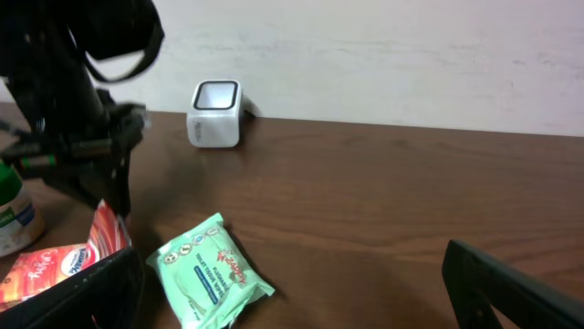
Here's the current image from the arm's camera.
Compute the lateral displacement of the green-lidded jar near [21, 220] from the center of the fingertips. [m]
0.287 meters left.
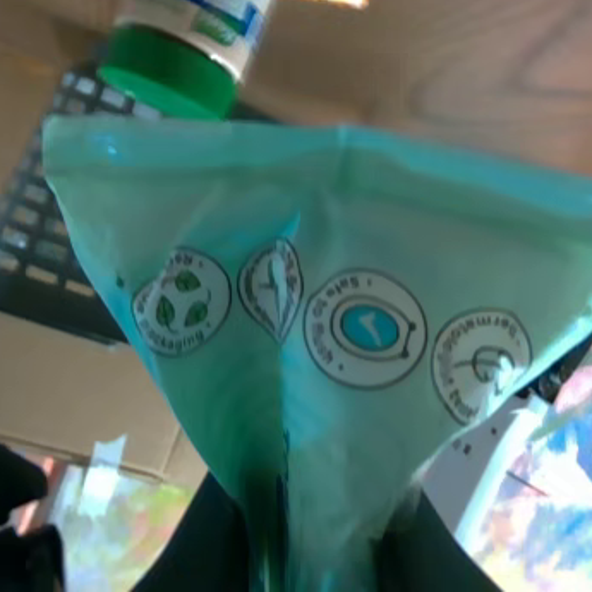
Compute the lateral displacement of the green-lidded jar near [187, 24] from the center of the fingertips. [m]
0.051 meters left.
